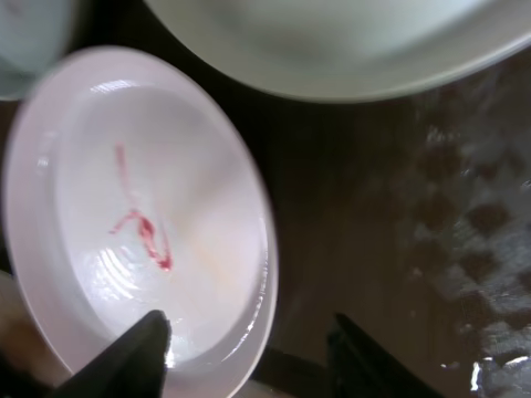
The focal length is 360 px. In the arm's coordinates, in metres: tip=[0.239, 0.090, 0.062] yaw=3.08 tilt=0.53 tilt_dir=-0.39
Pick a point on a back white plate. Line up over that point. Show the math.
Back white plate: pixel (358, 44)
Spot straight below the gripper: (326, 240)
Offset right in the picture ≈ 0.008 m
Offset up in the picture ≈ 0.078 m
Picture right, in the arm's axes = (cos(yaw), sin(yaw)) = (cos(3.08), sin(3.08)) = (-0.998, 0.062)
Picture up, in the arm's axes = (-sin(yaw), cos(yaw)) = (-0.062, -0.998)
Move = offset right * picture right + offset up * picture up = 0.008 * (-0.998, 0.062) + 0.078 * (-0.062, -0.998) = (-0.013, -0.077) m
Target = tip + move = (0.239, 0.090) + (-0.013, -0.077) = (0.226, 0.013) m
Length of the move = sqrt((-0.013)^2 + (-0.077)^2) = 0.078 m
Lined up before the move (within 0.02 m)? 0.078 >= 0.02, so no
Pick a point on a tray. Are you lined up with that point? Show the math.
Tray: pixel (469, 221)
Spot straight below the gripper: (326, 240)
Offset right in the picture ≈ 0.051 m
Offset up in the picture ≈ 0.017 m
Picture right, in the arm's axes = (cos(yaw), sin(yaw)) = (cos(3.08), sin(3.08)) = (-0.998, 0.062)
Picture up, in the arm's axes = (-sin(yaw), cos(yaw)) = (-0.062, -0.998)
Move = offset right * picture right + offset up * picture up = 0.051 * (-0.998, 0.062) + 0.017 * (-0.062, -0.998) = (-0.052, -0.014) m
Target = tip + move = (0.239, 0.090) + (-0.052, -0.014) = (0.187, 0.076) m
Length of the move = sqrt((-0.052)^2 + (-0.014)^2) = 0.054 m
Lined up (within 0.02 m)? 0.054 >= 0.02, so no
